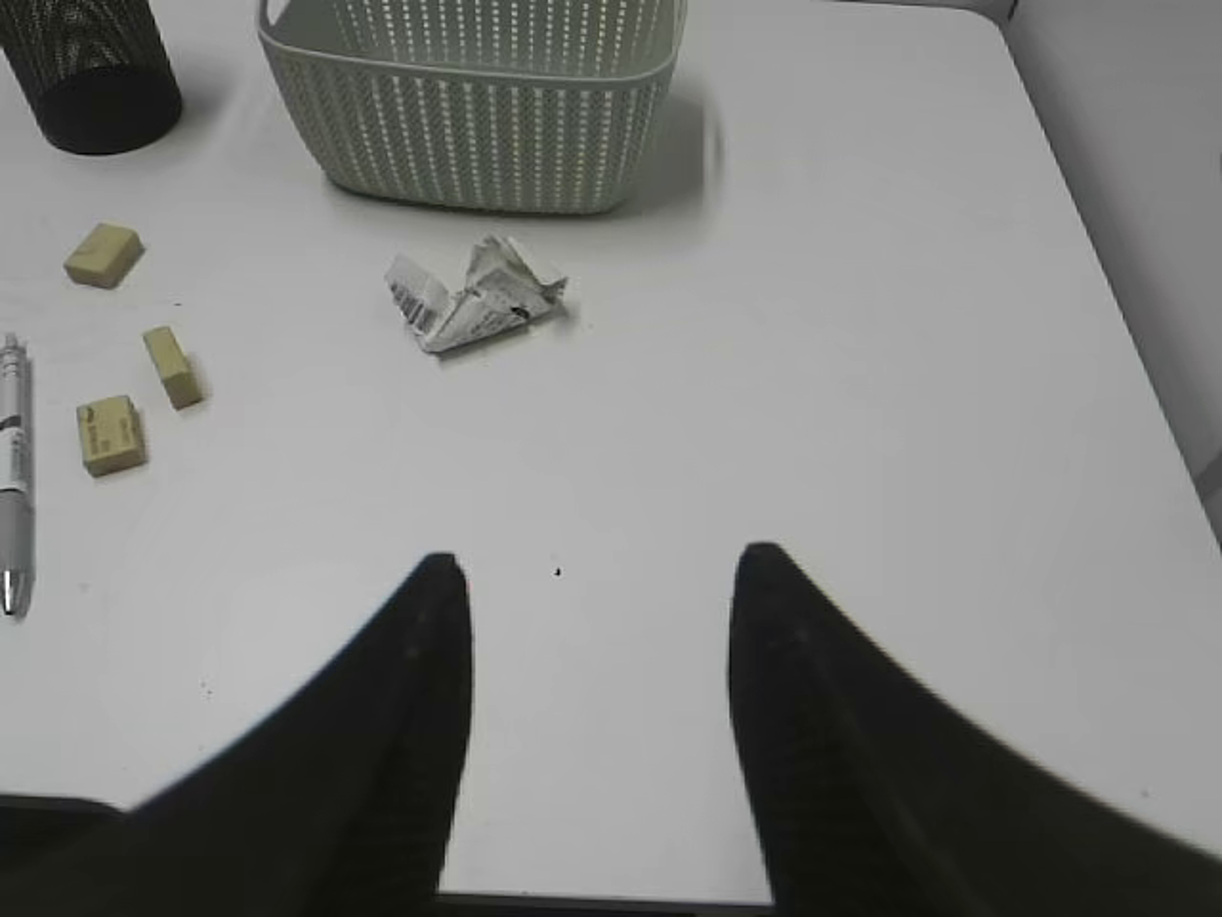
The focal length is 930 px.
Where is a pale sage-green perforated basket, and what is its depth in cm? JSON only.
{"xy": [480, 115], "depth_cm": 44.4}
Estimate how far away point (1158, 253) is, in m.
0.489
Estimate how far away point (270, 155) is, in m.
0.524
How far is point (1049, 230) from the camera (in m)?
0.519
